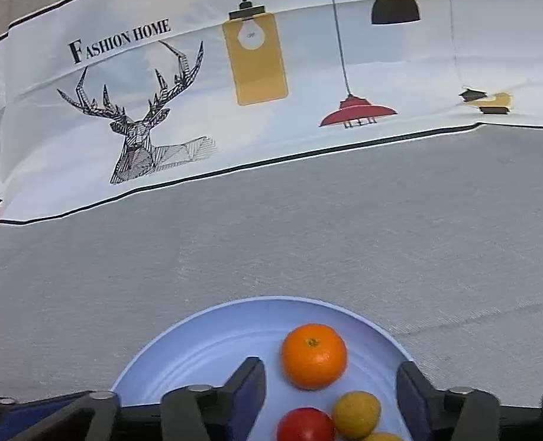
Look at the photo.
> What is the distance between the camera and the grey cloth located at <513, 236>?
Estimated at 30.6 centimetres.
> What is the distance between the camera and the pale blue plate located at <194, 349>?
Estimated at 28.2 centimetres.
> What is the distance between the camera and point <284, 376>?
Estimated at 26.4 centimetres.
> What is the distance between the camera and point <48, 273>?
Estimated at 38.9 centimetres.
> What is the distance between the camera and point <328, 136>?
Estimated at 44.8 centimetres.
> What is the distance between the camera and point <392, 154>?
Estimated at 40.6 centimetres.
